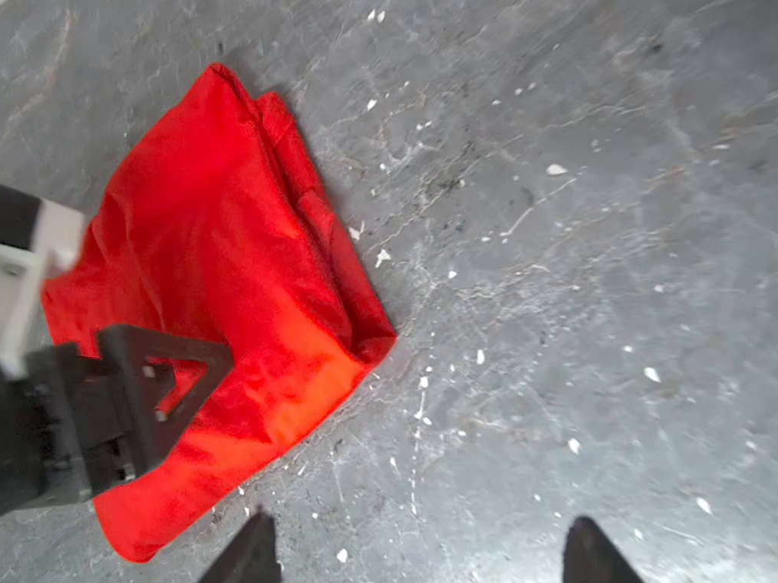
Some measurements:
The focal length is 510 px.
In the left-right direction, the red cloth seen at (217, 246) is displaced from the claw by one hundred twenty-nine millimetres left.
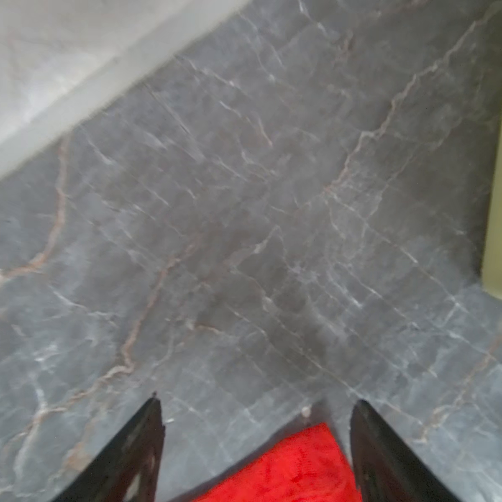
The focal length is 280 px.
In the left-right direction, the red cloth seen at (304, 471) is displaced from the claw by nineteen millimetres right.
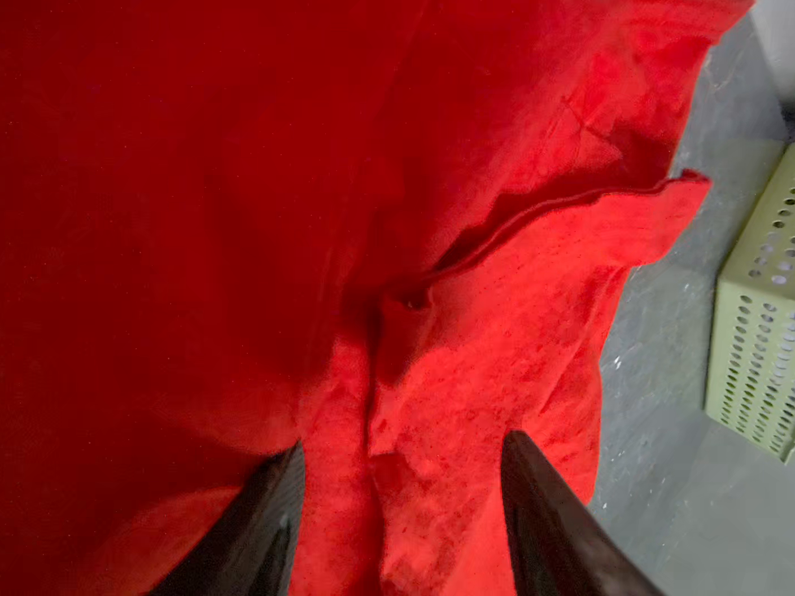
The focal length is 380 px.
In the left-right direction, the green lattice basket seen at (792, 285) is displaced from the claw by three hundred twenty millimetres right.
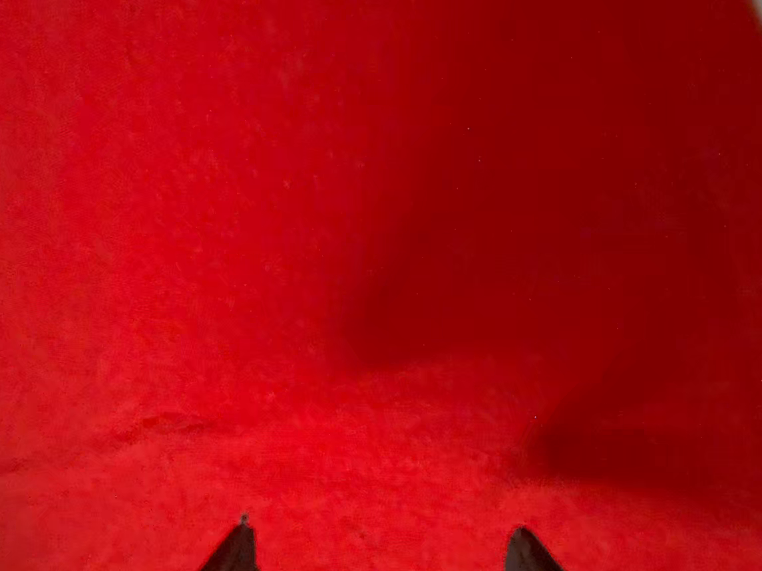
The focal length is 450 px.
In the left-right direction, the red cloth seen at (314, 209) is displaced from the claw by sixteen millimetres left.
